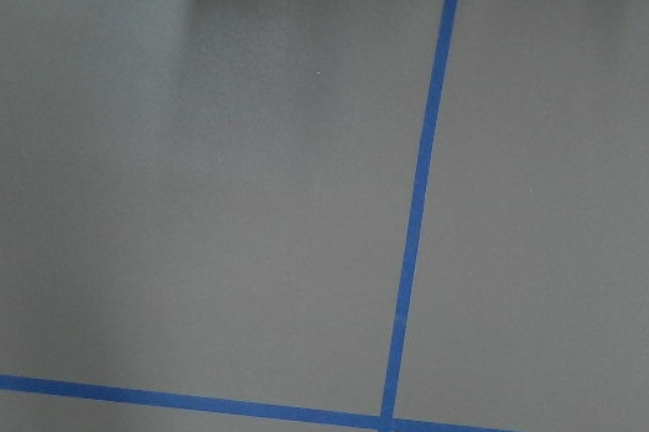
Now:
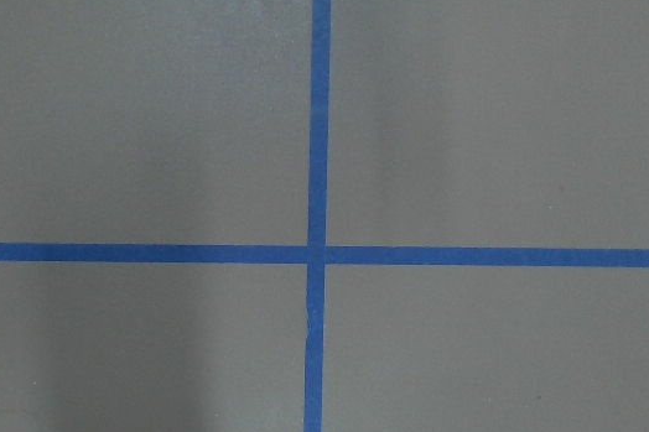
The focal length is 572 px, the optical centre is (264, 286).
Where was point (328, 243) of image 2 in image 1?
[395, 416]
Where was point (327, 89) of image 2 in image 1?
[408, 305]
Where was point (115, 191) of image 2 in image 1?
[245, 361]
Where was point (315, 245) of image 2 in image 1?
[385, 417]
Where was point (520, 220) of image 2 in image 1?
[526, 413]
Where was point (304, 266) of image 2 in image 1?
[375, 431]
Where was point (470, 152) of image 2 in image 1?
[498, 362]
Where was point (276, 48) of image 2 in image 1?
[376, 271]
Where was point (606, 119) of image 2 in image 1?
[588, 349]
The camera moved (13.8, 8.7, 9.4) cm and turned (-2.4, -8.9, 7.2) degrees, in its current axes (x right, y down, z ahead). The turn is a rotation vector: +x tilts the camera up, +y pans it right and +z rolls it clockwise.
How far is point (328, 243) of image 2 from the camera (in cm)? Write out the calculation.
Same point in image 1: (395, 416)
Lens distortion: small
Corrected for the turn = (395, 416) rotated by (2.4, 8.9, -7.2) degrees = (506, 373)
Shift in x = 506 - 328 = 178 px
Pixels from centre = 506 - 264 = 242 px
Depth = (focal length · move right - pixels from centre · move ahead) / shift = (572 · 13.8 - 242 · 9.4) / 178 = (7893.6 - 2274.8) / 178 = 5618.8 / 178 = 31.6 cm
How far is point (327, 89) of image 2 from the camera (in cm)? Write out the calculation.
Same point in image 1: (408, 305)
Lens distortion: small
Corrected for the turn = (408, 305) rotated by (2.4, 8.9, -7.2) degrees = (507, 256)
Shift in x = 507 - 327 = 180 px
Pixels from centre = 507 - 264 = 243 px
Depth = (focal length · move right - pixels from centre · move ahead) / shift = (572 · 13.8 - 243 · 9.4) / 180 = (7893.6 - 2284.2) / 180 = 5609.4 / 180 = 31.2 cm
